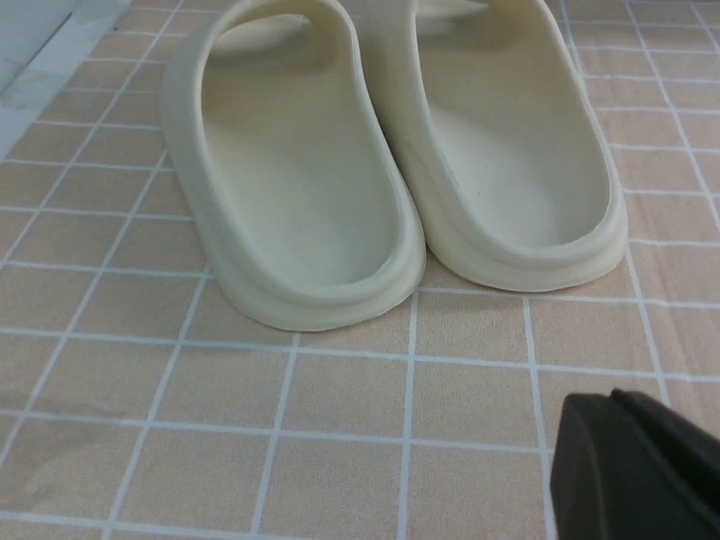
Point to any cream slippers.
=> <384, 149>
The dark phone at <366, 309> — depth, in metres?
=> Not in this picture
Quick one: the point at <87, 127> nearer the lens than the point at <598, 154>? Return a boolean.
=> False
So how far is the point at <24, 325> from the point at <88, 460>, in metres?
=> Roughly 0.079 m
